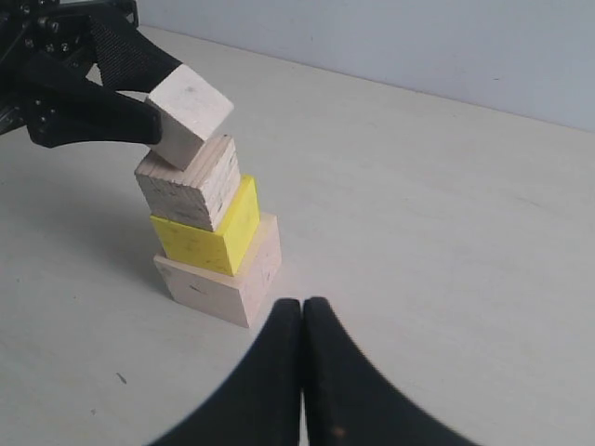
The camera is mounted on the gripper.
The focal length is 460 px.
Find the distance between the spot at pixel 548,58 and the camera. Approximately 0.526 meters.
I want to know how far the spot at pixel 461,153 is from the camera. Approximately 0.560 meters.
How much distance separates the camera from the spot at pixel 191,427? Approximately 0.065 meters.
